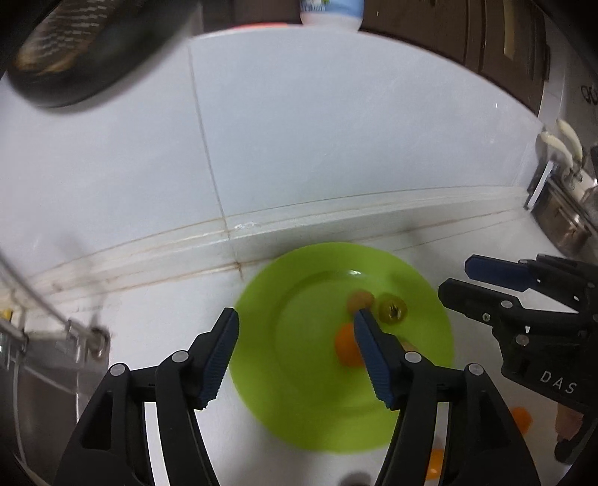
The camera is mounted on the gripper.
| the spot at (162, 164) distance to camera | 0.173m |
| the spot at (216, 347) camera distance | 0.084m |
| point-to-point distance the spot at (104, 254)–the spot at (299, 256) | 0.251m |
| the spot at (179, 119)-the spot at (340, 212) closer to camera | The spot at (179, 119) |
